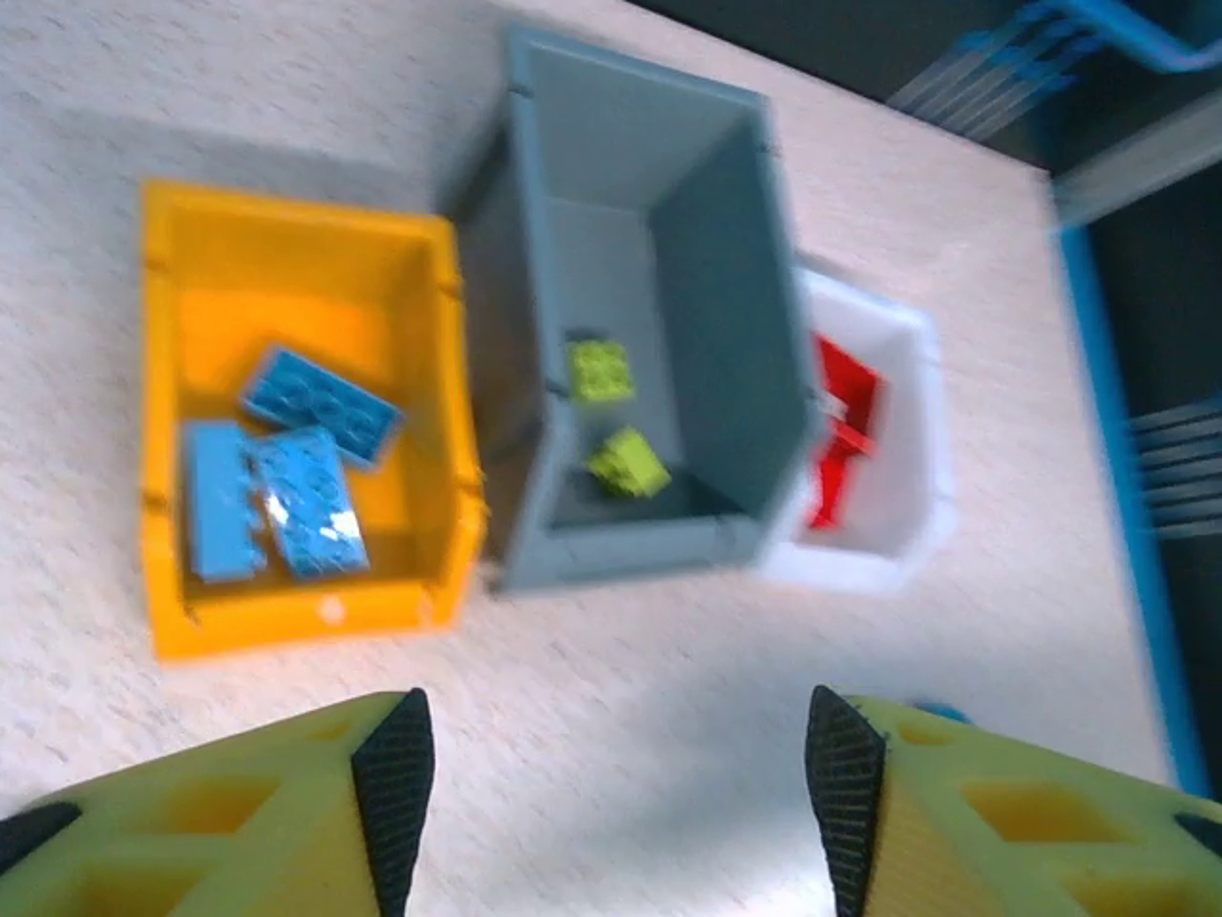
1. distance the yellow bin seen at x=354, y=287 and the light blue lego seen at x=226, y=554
0.140 m
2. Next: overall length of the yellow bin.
0.179 m
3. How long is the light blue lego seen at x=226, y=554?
0.065 m
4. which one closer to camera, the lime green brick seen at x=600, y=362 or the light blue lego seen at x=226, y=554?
The light blue lego
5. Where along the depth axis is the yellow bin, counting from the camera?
0.360 m
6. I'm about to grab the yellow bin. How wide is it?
0.119 m
